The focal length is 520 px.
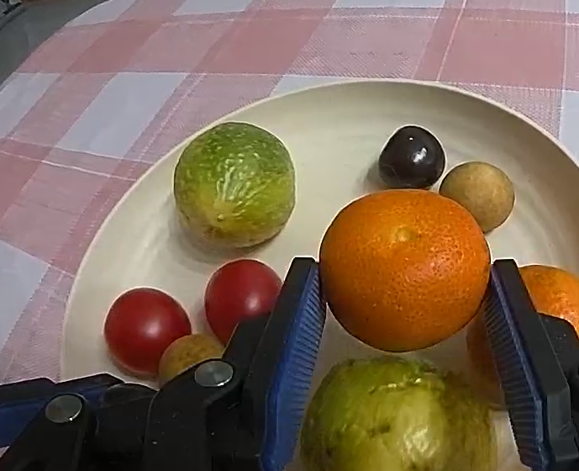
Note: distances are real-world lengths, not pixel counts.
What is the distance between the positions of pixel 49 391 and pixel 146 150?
0.175 metres

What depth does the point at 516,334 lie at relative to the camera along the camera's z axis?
8.4 centimetres

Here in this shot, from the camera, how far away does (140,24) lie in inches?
16.07

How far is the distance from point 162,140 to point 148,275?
0.101m

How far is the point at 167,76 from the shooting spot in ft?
1.090

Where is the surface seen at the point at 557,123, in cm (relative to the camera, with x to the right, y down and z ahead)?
(11.5, -4.7, 19.7)

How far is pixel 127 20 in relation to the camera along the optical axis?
426mm

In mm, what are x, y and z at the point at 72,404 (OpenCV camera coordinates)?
(-37, 29, 78)

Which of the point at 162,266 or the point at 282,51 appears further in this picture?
the point at 282,51

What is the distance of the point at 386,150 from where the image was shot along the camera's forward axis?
0.628 ft

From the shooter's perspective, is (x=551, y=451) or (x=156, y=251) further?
(x=156, y=251)

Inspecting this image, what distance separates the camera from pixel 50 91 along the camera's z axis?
1.271 ft

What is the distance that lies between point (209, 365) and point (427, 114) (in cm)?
15.4

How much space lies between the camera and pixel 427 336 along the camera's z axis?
0.105 m

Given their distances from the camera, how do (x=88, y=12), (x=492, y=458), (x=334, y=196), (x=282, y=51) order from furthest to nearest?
(x=88, y=12), (x=282, y=51), (x=334, y=196), (x=492, y=458)

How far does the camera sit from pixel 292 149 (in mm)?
225

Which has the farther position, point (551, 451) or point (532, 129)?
point (532, 129)

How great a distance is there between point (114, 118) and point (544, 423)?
315 mm

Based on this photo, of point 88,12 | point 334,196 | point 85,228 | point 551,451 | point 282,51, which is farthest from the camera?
point 88,12

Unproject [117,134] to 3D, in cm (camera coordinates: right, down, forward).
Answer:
(-11.0, -5.9, 30.9)

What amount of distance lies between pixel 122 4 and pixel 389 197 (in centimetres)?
44.7

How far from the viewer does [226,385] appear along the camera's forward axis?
0.267 ft

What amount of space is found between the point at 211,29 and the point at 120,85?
3.12 inches
